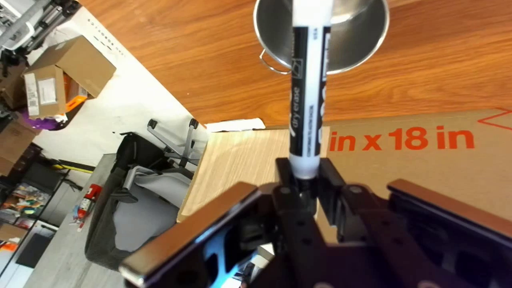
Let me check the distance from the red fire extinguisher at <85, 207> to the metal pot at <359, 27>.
2932 mm

